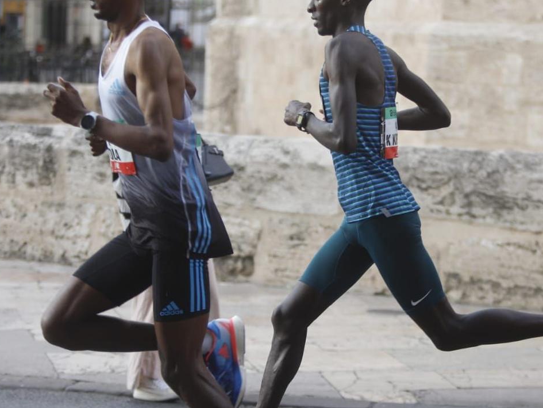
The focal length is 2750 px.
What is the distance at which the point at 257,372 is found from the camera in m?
15.0

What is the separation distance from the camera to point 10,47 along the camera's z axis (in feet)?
157

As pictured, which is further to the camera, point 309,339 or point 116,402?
point 309,339

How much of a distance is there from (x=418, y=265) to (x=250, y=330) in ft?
23.1

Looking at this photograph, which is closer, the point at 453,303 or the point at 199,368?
the point at 199,368

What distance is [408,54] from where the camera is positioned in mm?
27460

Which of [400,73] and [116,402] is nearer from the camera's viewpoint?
[400,73]

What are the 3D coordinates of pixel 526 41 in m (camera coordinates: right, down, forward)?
(2.43, -1.55, 26.32)

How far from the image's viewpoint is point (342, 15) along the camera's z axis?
32.8 ft

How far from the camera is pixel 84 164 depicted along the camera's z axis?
67.4 feet

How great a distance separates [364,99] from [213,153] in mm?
3242

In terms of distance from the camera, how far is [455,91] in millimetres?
26825

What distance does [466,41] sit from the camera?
26636 mm

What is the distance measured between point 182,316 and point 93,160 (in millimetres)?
11693

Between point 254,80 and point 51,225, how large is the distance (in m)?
13.0

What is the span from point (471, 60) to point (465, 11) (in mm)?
501

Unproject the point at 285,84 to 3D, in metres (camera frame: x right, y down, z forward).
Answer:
(0.17, -1.40, 32.55)

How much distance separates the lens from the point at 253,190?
64.3 feet

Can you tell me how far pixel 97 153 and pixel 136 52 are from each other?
2.04 ft

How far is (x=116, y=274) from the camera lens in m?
9.33

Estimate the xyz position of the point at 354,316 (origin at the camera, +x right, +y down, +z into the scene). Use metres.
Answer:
(0.55, 0.74, 18.20)

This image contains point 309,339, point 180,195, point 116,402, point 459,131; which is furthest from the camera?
point 459,131

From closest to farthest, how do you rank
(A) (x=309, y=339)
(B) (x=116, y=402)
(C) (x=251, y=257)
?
(B) (x=116, y=402), (A) (x=309, y=339), (C) (x=251, y=257)
